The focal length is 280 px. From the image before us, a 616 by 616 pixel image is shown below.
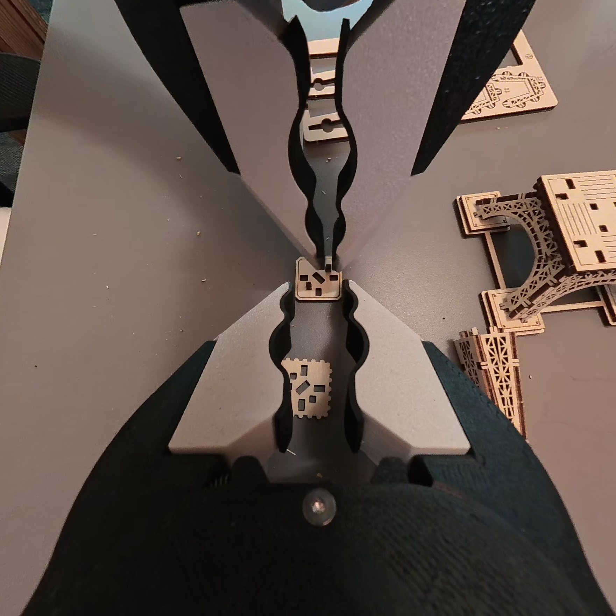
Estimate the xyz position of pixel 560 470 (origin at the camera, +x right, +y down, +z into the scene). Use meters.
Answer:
(0.115, 0.074, 0.122)

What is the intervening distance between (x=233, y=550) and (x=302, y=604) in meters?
0.013

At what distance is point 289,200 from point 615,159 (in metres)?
0.210

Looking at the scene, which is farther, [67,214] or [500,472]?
[67,214]

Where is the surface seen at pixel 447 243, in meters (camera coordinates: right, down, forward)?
(0.080, -0.036, 0.158)

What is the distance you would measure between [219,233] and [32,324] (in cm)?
11.3

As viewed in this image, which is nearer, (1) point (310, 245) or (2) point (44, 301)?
(1) point (310, 245)

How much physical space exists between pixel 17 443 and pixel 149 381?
0.222 ft

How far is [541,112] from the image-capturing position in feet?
0.585

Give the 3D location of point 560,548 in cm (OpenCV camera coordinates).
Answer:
(4.3, 4.1, 4.6)

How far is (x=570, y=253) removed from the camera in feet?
0.367

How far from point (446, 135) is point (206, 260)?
13.2 cm

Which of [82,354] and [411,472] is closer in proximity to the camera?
[411,472]

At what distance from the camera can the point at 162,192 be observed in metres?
0.181

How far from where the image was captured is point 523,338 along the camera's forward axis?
0.140 meters

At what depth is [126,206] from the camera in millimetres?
179

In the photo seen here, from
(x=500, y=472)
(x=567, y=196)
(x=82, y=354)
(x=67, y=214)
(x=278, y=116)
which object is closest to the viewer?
(x=500, y=472)

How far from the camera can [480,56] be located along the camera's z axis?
2.55 inches

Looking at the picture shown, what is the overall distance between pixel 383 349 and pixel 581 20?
30.2cm

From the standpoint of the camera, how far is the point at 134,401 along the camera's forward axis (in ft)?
0.477

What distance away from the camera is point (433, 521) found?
47mm

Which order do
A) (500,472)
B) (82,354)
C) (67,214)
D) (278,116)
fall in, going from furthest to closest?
(67,214)
(82,354)
(278,116)
(500,472)

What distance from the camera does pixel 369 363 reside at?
8.4 centimetres
